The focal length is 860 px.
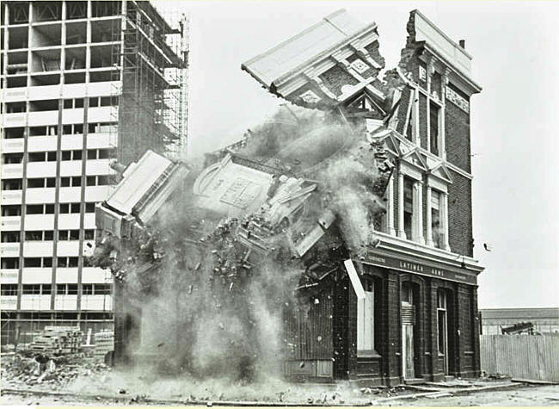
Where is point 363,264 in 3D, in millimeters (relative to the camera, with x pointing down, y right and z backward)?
(1160, 1615, -16625)

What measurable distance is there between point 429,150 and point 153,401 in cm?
844

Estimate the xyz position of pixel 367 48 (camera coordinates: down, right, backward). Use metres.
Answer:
(-3.03, 1.72, -16.83)

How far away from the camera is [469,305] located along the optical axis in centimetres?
2039

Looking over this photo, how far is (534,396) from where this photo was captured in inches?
680

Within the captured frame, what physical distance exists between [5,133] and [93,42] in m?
2.53

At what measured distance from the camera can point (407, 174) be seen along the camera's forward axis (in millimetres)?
18500

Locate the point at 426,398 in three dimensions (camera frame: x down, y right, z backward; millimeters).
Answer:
(3741, 2852, -16688)

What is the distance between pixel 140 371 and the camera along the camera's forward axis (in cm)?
1605

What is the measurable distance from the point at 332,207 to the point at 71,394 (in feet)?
19.3

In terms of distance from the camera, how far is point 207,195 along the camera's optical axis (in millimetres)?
16109

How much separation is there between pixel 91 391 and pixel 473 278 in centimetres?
916

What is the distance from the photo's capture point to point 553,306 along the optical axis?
1797 centimetres

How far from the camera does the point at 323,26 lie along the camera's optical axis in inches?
648

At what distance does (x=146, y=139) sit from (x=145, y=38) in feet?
7.25

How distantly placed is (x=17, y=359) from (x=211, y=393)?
12.9ft

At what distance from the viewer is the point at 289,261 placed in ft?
50.8

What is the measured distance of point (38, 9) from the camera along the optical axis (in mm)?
17328
